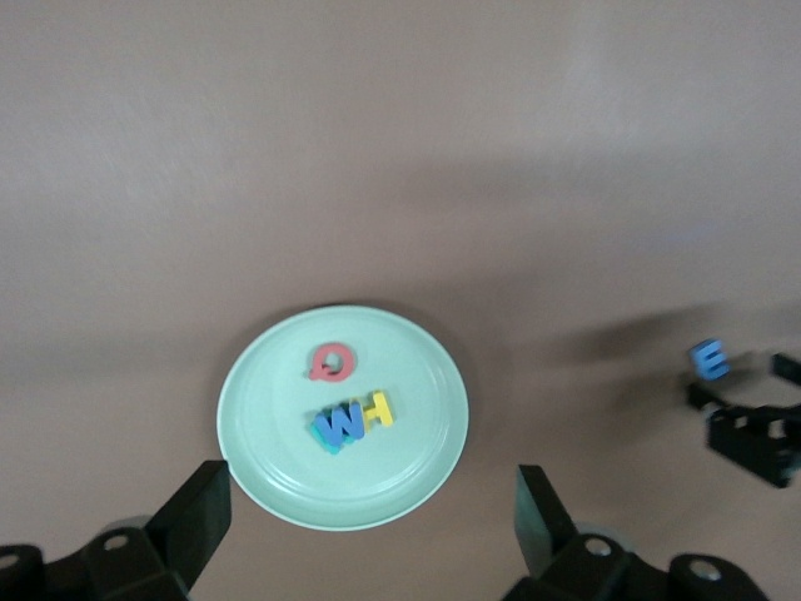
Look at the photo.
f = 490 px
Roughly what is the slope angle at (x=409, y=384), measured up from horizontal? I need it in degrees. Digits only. 3
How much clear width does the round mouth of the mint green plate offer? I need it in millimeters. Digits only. 191
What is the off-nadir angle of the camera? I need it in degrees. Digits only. 17
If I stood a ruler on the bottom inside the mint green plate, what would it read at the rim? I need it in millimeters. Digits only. 24
